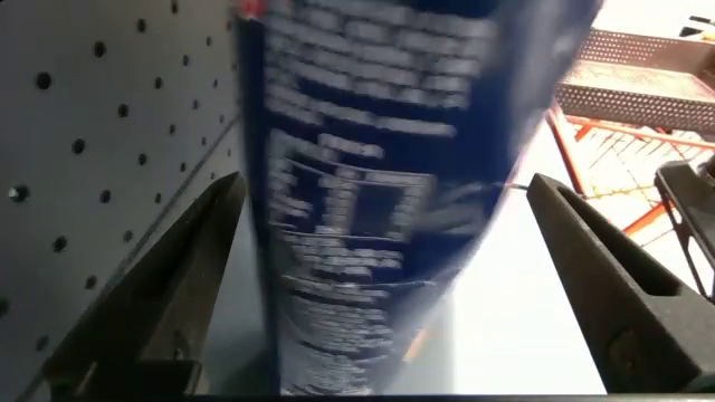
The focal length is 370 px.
### Which is farther out, pixel (427, 343) or pixel (189, 306)? Reply in plain English.
Of pixel (427, 343) and pixel (189, 306), the camera is farther from pixel (427, 343).

### Say how far pixel (427, 343) is from pixel (113, 337). Reply in plain English.
From pixel (427, 343) to pixel (113, 337) it is 18.9 centimeters.

### How far does pixel (130, 350) lie from the point of view of this shot? Reply in plain English.
From the lens, pixel (130, 350) is about 6.5 centimeters away.

### Find the distance between pixel (558, 385) and the camera. Reply in plain English.
Seen from the camera, pixel (558, 385) lies at a depth of 21.3 centimeters.

### distance camera pixel (113, 337)
Reply in plain English.
The depth of pixel (113, 337) is 6.6 centimeters.

